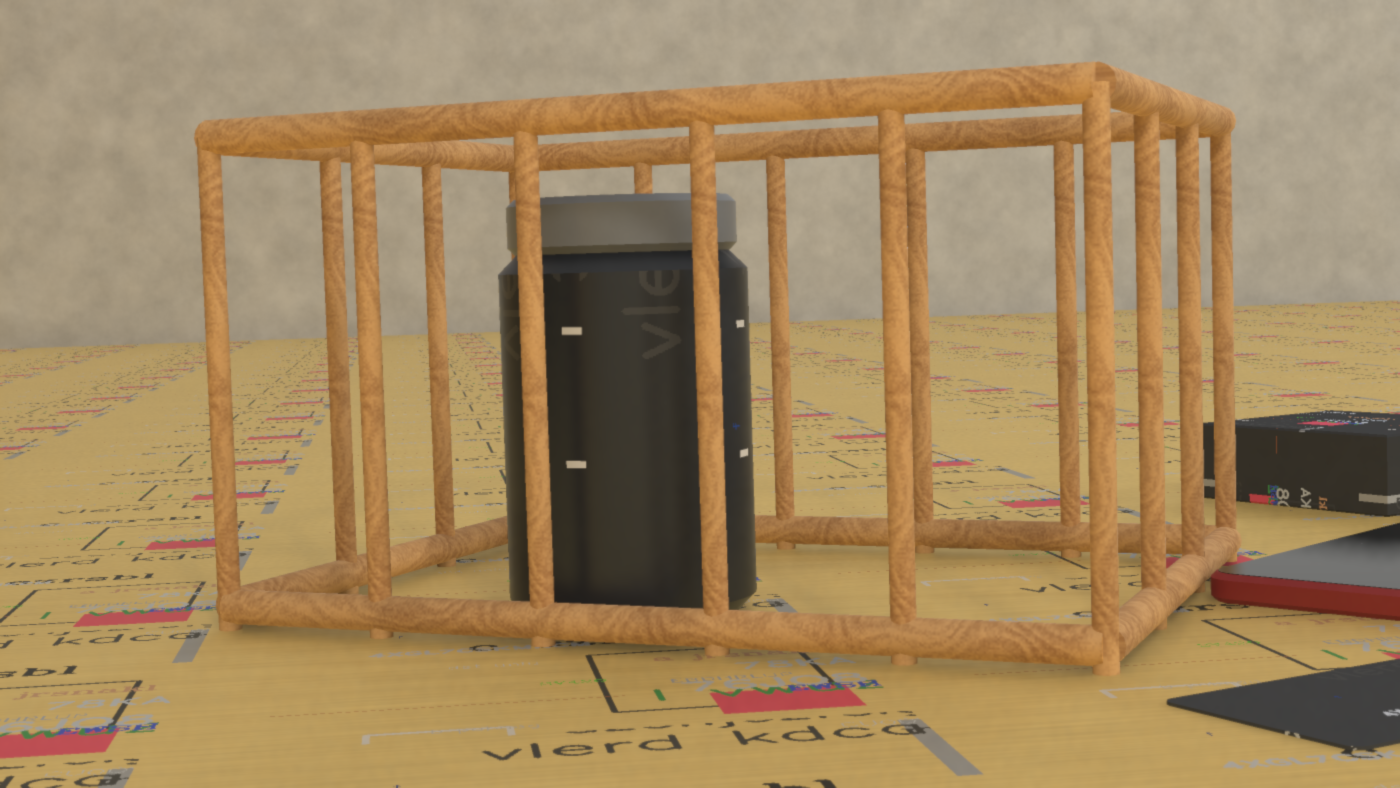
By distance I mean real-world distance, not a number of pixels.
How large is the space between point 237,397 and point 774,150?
40.67 inches

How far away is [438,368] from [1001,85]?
259mm

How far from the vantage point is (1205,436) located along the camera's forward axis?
790mm

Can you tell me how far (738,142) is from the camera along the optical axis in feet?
2.241

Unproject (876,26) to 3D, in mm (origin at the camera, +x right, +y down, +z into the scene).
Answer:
(267, -556, 3126)

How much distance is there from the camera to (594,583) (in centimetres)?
53.8

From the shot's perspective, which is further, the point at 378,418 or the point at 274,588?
the point at 274,588

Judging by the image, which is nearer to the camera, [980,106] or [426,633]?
[980,106]

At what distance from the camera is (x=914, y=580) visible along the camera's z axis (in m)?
0.489

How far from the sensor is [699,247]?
50.1 centimetres

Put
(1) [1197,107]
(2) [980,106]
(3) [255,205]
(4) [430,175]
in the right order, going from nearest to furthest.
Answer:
(2) [980,106], (1) [1197,107], (4) [430,175], (3) [255,205]

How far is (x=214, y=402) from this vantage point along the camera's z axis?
56.0 cm

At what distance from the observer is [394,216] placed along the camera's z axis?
3042 millimetres

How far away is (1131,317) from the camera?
112.36 inches

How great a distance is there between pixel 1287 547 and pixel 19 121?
2.614 meters

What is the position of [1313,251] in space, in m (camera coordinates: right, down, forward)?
(0.964, -0.224, 3.245)

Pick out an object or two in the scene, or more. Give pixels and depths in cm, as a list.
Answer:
- jar [628,402]: 53.4 cm

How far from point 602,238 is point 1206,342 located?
63.49 inches
